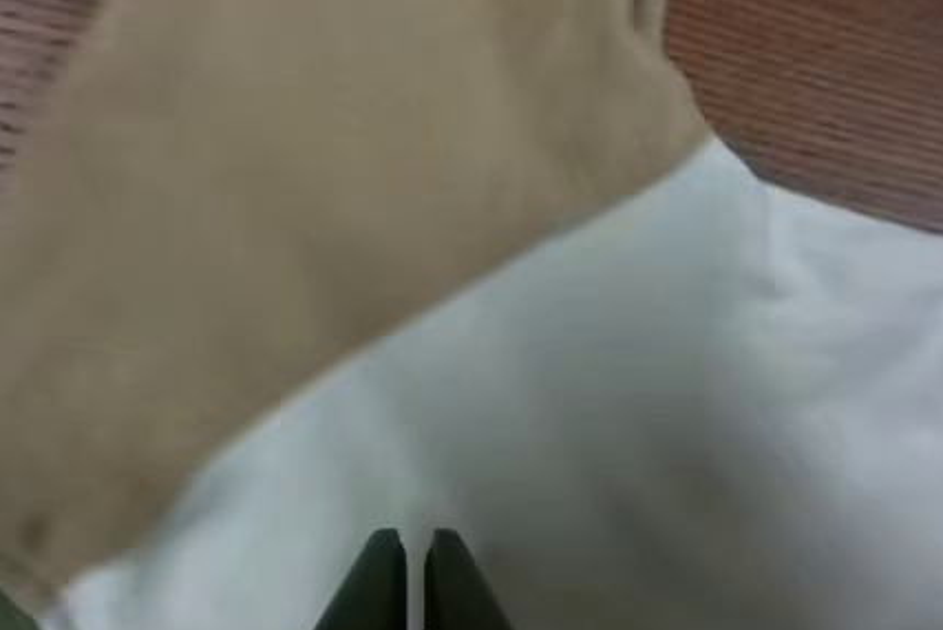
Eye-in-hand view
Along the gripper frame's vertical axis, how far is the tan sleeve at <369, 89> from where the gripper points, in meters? up by 0.053 meters
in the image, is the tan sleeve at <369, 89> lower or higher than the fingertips higher
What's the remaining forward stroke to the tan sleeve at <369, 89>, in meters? 0.052 meters
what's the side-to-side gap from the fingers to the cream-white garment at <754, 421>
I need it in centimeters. right by 6.8 centimeters
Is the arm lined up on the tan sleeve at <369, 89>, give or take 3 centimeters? no
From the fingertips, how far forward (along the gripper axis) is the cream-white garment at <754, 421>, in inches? 2.0 inches
